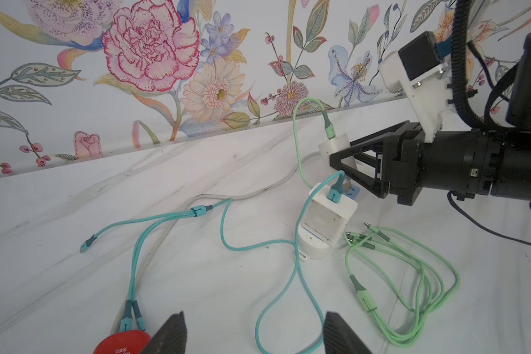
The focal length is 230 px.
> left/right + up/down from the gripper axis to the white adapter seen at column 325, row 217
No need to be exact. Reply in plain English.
To line the gripper up with the white adapter seen at column 325, row 217 in its own frame, it should move 8 centimetres right and 5 centimetres down.
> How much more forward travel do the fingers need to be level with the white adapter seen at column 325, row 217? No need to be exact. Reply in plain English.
The approach-axis offset between the TCP and the white adapter seen at column 325, row 217 is 17 centimetres.
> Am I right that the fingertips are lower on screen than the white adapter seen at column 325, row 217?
Yes.
